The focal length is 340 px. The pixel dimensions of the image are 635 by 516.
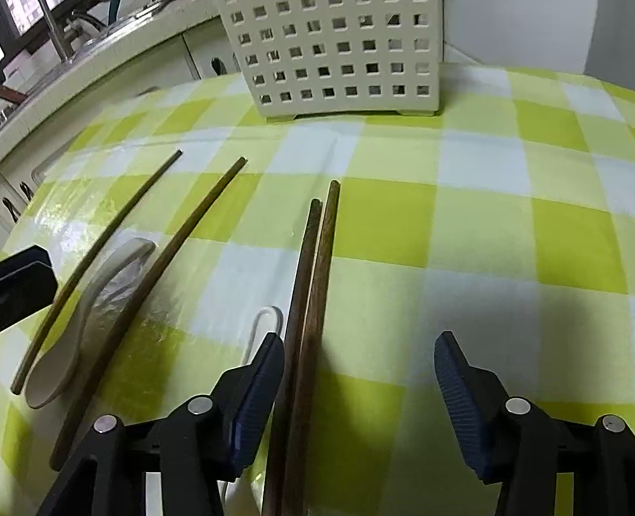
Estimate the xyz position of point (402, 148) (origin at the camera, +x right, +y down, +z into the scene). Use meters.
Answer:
(0.054, -0.072, 0.206)

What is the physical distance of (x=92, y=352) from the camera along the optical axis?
0.174 m

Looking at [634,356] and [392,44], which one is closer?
[634,356]

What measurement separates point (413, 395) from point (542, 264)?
0.091m

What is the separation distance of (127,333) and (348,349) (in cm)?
13.2

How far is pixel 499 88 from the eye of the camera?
228mm

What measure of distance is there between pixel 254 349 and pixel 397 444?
0.076 meters

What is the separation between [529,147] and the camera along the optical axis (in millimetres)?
184

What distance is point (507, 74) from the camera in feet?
0.787

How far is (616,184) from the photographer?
0.152 m

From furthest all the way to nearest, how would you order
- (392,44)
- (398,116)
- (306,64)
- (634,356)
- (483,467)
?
(398,116), (306,64), (392,44), (634,356), (483,467)

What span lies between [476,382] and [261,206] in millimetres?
159

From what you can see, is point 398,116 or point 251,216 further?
point 398,116

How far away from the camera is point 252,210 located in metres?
0.204

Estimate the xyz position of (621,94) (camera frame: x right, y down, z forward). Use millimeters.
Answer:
(297, -169, 202)

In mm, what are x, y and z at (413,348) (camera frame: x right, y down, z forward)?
(40, 39, 135)

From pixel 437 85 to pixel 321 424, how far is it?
21.3 cm

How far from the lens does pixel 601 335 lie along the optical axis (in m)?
0.111

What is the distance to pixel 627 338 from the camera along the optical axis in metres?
0.106

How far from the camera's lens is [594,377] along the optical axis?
0.103 m

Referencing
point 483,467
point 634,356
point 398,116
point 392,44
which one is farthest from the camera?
point 398,116

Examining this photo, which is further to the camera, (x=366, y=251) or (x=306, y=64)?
(x=306, y=64)

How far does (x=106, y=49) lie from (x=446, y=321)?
543 mm
